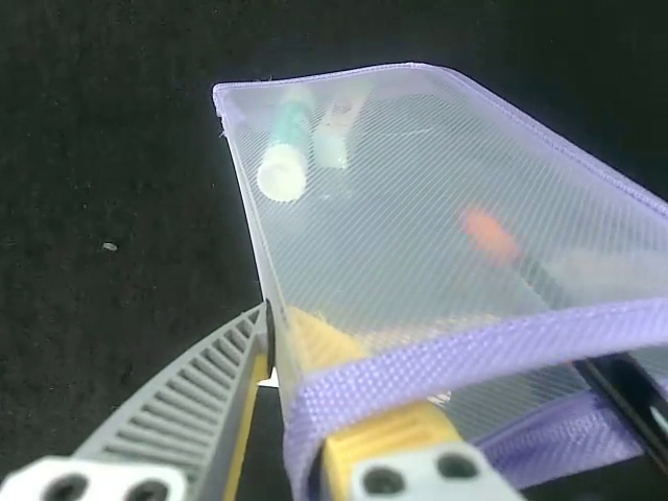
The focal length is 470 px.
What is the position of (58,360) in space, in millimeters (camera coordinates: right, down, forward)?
(-153, 68, 276)

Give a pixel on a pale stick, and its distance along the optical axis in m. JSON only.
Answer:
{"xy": [336, 129], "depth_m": 0.257}

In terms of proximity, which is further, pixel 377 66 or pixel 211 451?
pixel 377 66

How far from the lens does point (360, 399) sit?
0.275 ft

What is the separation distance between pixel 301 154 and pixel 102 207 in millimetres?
117

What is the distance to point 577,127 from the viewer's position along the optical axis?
0.918ft

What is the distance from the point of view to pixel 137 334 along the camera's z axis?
0.277m

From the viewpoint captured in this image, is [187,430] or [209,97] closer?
[187,430]

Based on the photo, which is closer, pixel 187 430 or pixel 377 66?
pixel 187 430

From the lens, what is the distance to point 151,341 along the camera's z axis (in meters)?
0.278

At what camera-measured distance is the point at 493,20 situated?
27.1 centimetres

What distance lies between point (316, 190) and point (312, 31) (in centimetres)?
9.3

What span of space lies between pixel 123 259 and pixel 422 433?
0.768 ft

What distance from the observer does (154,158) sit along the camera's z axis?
26.7cm

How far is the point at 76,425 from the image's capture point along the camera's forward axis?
0.920ft

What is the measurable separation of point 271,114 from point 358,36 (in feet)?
0.219

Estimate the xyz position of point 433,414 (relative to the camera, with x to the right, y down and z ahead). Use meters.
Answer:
(0.020, 0.030, 0.084)

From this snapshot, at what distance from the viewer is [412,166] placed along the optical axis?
24.7 centimetres
